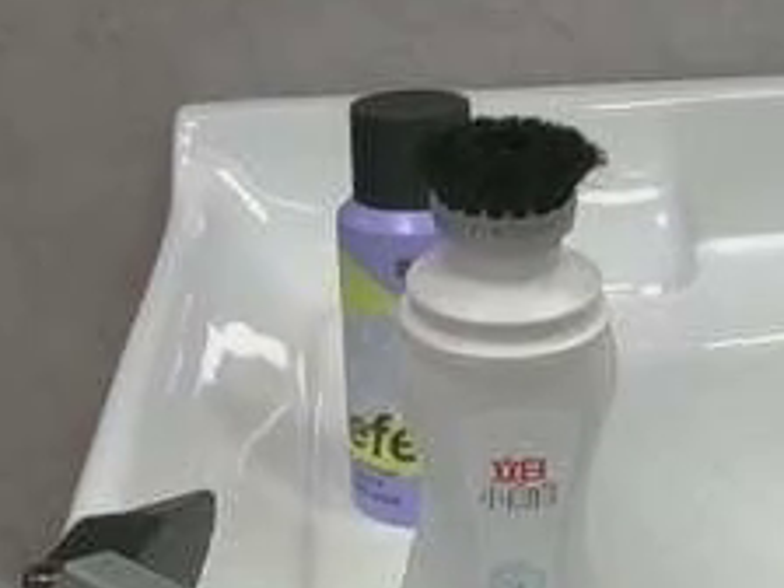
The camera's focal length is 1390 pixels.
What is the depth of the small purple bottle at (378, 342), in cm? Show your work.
Physical span ≈ 12.1 cm
Edge pixels: (357, 504), (413, 91)
Apparent span = √((413 - 357)² + (504 - 91)²) = 417 px
Depth = focal length × physical span / apparent span = 1390 × 12.1 / 417 = 40.3 cm
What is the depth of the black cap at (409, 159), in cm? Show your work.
Physical span ≈ 3.2 cm
Edge pixels: (409, 92), (409, 208)
Apparent span = 208 - 92 = 116 px
Depth = focal length × physical span / apparent span = 1390 × 3.2 / 116 = 38.3 cm
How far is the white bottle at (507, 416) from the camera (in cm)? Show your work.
Physical span ≈ 3.6 cm
Edge pixels: (406, 415), (602, 417)
Apparent span = √((602 - 406)² + (417 - 415)²) = 196 px
Depth = focal length × physical span / apparent span = 1390 × 3.6 / 196 = 25.5 cm
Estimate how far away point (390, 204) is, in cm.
37.0
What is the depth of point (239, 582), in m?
0.353
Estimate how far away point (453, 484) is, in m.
0.255
